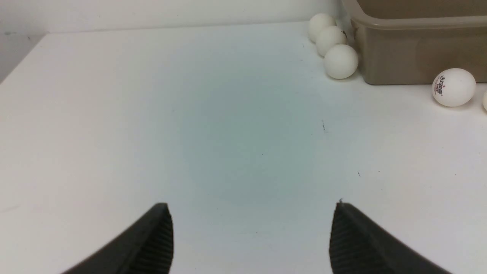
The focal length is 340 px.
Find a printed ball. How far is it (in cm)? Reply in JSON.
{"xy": [453, 86], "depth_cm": 36.6}
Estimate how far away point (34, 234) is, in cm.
28.4
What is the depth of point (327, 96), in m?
0.420
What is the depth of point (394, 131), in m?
0.368
